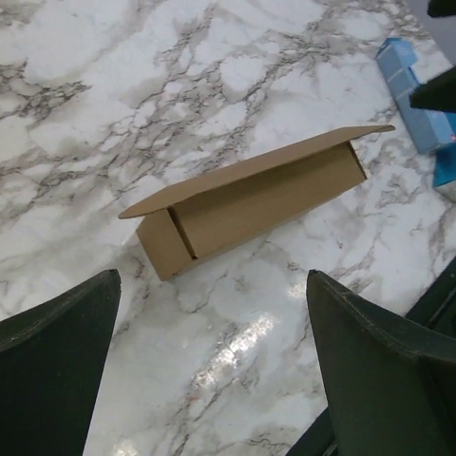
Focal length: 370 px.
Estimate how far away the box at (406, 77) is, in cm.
52.5
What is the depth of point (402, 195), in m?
0.47
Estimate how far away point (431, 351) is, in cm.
7.0
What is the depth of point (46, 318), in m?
0.09
